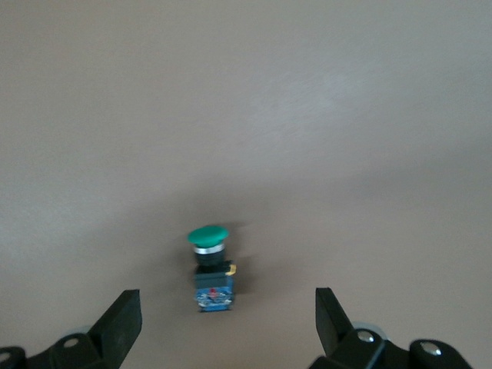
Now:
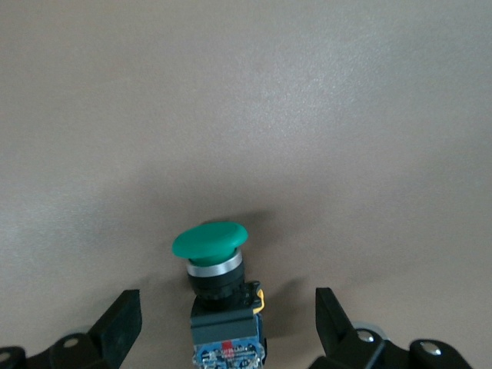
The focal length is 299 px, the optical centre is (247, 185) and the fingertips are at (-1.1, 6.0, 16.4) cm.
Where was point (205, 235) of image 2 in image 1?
[204, 232]
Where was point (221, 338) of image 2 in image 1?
[209, 286]
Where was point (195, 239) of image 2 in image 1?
[199, 233]
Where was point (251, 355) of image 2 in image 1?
[224, 295]
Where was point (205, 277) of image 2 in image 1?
[203, 253]
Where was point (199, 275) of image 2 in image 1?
[200, 252]
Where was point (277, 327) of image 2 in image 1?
[241, 286]
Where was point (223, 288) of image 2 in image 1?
[212, 259]
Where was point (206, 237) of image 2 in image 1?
[205, 233]
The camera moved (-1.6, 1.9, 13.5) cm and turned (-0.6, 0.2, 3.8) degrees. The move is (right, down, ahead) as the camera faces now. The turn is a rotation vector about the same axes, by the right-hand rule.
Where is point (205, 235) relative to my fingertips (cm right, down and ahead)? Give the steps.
Match in image 1: (204, 232)
Lens distortion: small
Without the rotation = (204, 232) rotated by (0.6, -0.2, -3.8) degrees = (206, 232)
Disparity in y = 232 - 235 = -3 px, too small to triangulate
Estimated depth ~ 15.7 cm
Right of the camera = (x - centre x) * depth / focal length = (205 - 247) * 15.7 / 299 = -2.2 cm
Down from the camera = (y - centre y) * depth / focal length = (235 - 185) * 15.7 / 299 = 2.6 cm
Offset = (right, down, depth) - fingertips = (-2.2, 2.6, 15.7) - (-1.1, 6.0, 16.4) = (-1.1, -3.4, -0.7) cm
Between the fingers? no
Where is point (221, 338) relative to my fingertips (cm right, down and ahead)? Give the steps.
Match in image 1: (209, 286)
Lens distortion: small
Without the rotation = (209, 286) rotated by (0.6, -0.2, -3.8) degrees = (215, 285)
Disparity in y = 285 - 338 = -53 px
Pixels from centre = 285 - 185 = 100 px
Depth = (focal length * move down - pixels from centre * move ahead) / disparity = (299 * 1.9 - 100 * 13.5) / (-53) = (568.1 - 1350) / (-53) = -781.9 / (-53) = 14.8 cm
Right of the camera = (x - centre x) * depth / focal length = (221 - 247) * 14.8 / 299 = -1.3 cm
Down from the camera = (y - centre y) * depth / focal length = (338 - 185) * 14.8 / 299 = 7.6 cm
Offset = (right, down, depth) - fingertips = (-1.3, 7.6, 14.8) - (-1.1, 6.0, 16.4) = (-0.2, 1.6, -1.6) cm
Between the fingers? maybe
